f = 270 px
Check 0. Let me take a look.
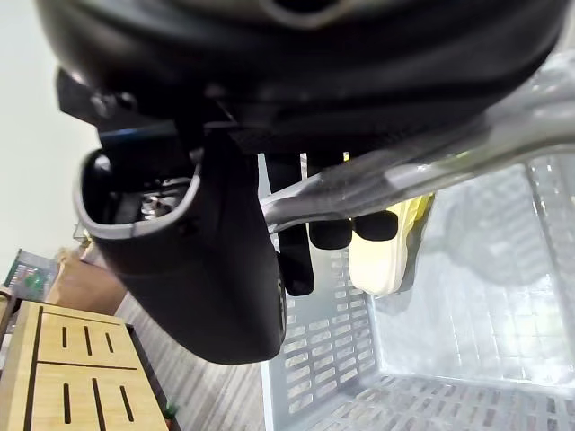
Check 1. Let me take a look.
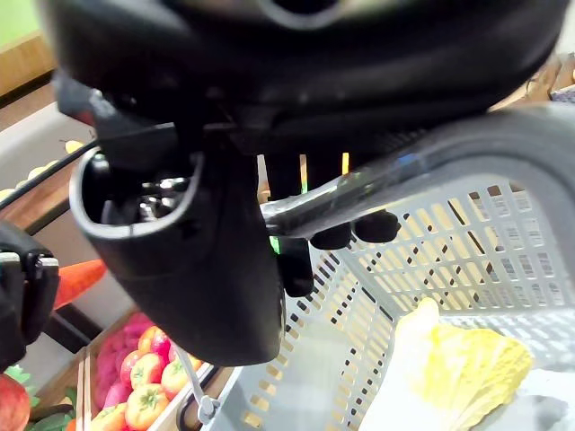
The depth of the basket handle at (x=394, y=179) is 6.3 cm.
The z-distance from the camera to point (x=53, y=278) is 14.2 cm.
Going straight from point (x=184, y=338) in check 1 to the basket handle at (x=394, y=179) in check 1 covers 7.1 cm.
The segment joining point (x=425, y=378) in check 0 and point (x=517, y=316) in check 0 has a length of 11.3 cm.
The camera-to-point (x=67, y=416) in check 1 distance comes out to 59.1 cm.
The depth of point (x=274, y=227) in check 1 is 9.2 cm.
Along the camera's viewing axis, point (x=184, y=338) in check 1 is 7.8 cm out.
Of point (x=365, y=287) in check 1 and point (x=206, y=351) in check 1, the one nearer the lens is point (x=206, y=351) in check 1.
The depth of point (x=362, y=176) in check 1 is 6.8 cm.
